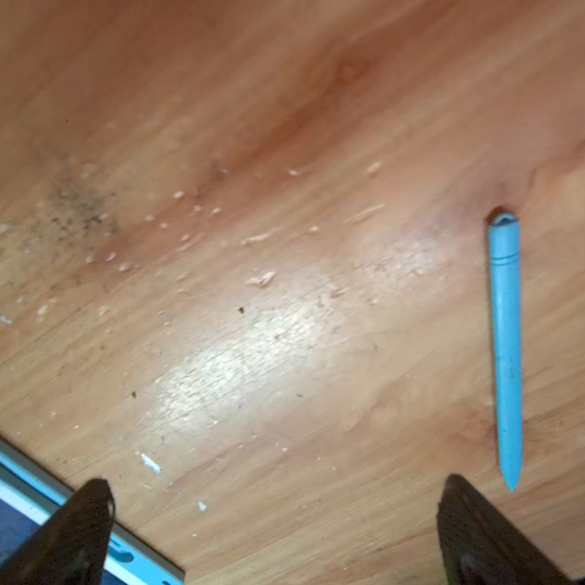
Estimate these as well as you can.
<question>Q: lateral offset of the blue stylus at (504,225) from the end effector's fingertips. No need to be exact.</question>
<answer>Probably 7 centimetres right.</answer>
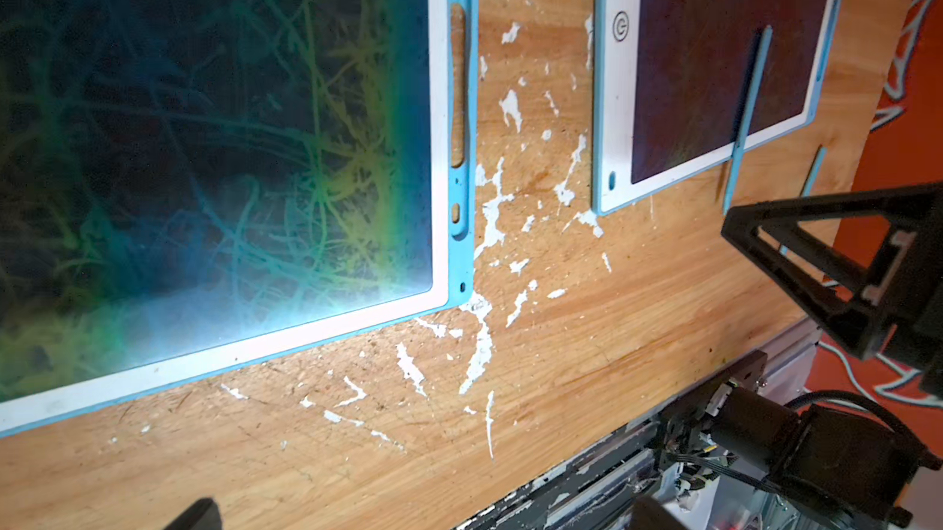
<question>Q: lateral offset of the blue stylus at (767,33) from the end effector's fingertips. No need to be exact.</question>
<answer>Probably 24 centimetres right.</answer>
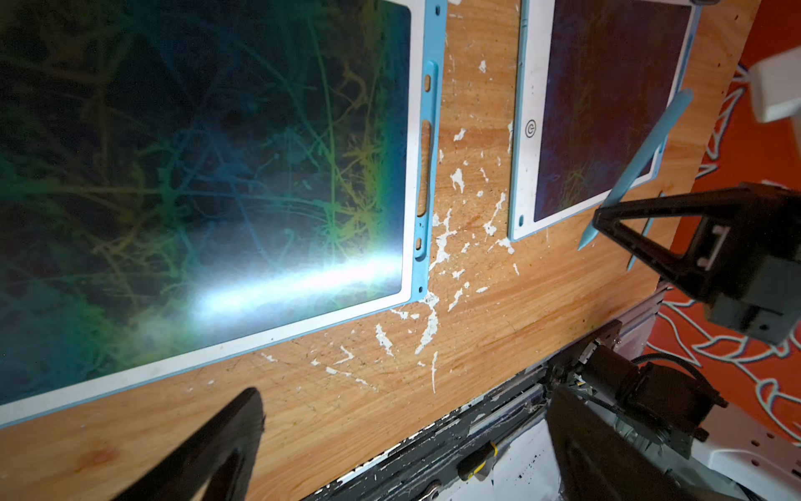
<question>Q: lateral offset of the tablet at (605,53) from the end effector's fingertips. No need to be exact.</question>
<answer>Probably 18 centimetres right.</answer>
